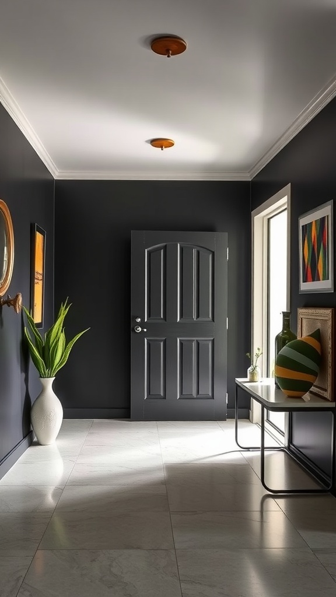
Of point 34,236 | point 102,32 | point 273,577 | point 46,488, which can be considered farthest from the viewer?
point 34,236

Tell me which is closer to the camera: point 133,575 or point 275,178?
point 133,575

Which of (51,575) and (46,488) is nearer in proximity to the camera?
(51,575)

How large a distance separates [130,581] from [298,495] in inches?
56.4

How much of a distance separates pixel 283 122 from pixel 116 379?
3032 millimetres

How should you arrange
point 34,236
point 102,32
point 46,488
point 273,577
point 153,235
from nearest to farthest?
point 273,577 < point 102,32 < point 46,488 < point 34,236 < point 153,235

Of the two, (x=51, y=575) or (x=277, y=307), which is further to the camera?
(x=277, y=307)

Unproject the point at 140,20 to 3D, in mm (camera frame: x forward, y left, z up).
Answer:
(2668, 133, 1334)

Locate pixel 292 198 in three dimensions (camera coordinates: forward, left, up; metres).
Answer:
(4.33, -0.97, 0.78)

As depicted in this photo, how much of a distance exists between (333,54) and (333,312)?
1.47 metres

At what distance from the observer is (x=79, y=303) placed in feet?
18.9

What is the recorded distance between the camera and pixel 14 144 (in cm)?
398

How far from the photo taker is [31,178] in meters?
4.57

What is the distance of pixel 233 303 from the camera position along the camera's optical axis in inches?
231

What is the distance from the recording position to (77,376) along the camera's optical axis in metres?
5.73

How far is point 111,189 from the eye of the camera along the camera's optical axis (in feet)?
19.0

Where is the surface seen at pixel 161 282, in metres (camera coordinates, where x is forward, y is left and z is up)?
(5.64, 0.07, 0.16)

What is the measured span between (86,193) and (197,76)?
8.80 ft

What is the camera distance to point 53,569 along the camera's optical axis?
2393 mm

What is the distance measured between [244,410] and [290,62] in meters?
3.68

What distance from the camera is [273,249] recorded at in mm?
5500

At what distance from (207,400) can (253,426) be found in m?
0.53

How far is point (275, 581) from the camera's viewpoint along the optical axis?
7.57 ft
